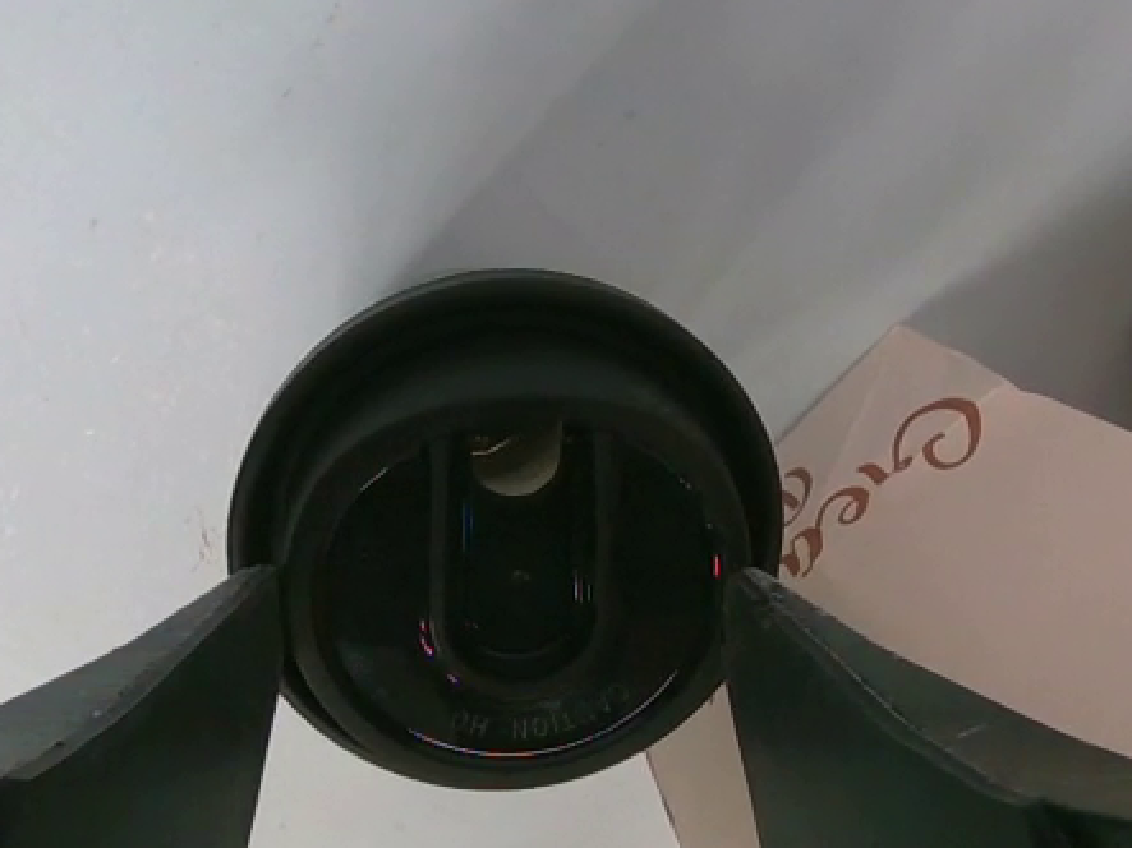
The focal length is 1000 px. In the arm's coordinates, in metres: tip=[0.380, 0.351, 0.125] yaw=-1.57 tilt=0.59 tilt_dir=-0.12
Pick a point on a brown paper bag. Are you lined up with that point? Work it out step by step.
Brown paper bag: at (1066, 565)
Where the gripper would land: (498, 575)
Offset right in the picture ≈ 0.095 m
Offset up in the picture ≈ -0.004 m
Picture right, in the arm's axes = (cos(yaw), sin(yaw)) = (cos(-1.57), sin(-1.57)) = (0.001, -1.000)
Picture up, in the arm's axes = (-sin(yaw), cos(yaw)) = (1.000, 0.001)
Move = offset right * picture right + offset up * picture up = 0.095 * (0.001, -1.000) + (-0.004) * (1.000, 0.001) = (-0.004, -0.095) m
Goal = tip + move = (0.380, 0.351) + (-0.004, -0.095) = (0.376, 0.256) m
Length of the move = sqrt((-0.004)^2 + (-0.095)^2) = 0.095 m
Lined up (within 0.02 m)? 0.095 >= 0.02, so no
